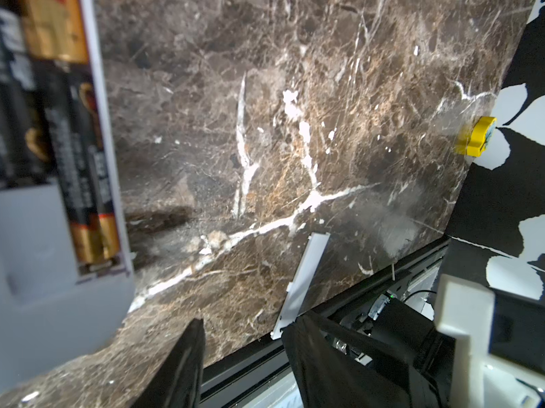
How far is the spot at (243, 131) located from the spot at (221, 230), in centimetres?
About 5 centimetres.

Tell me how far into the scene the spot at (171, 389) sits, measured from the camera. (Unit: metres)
About 0.06 metres.

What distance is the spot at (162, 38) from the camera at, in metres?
About 0.08 metres.

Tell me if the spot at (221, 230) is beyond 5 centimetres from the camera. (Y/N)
Y.

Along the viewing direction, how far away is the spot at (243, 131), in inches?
About 5 inches.

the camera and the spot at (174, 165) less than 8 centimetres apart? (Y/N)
N.

